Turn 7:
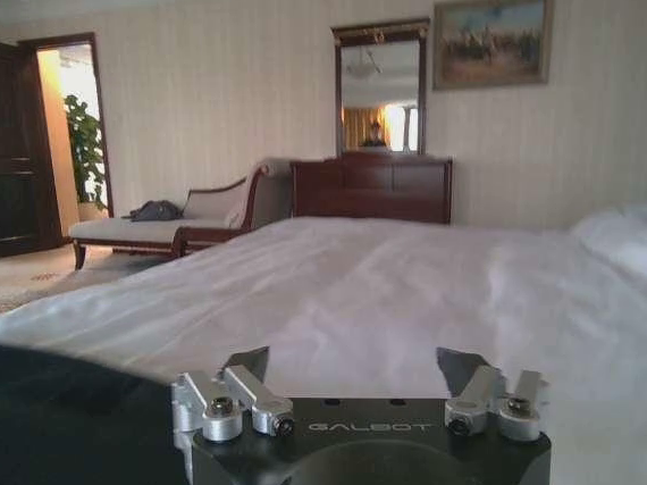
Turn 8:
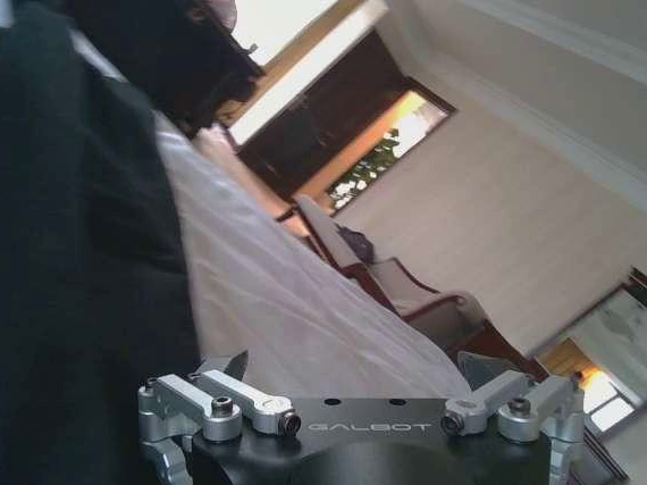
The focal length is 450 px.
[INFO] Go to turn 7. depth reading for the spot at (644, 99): 2.95 meters
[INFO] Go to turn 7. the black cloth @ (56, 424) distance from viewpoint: 0.35 meters
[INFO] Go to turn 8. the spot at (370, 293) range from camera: 1.76 meters
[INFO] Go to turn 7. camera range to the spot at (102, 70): 4.28 meters
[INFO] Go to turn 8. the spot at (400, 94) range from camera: 5.20 meters
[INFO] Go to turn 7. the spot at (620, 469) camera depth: 0.33 meters
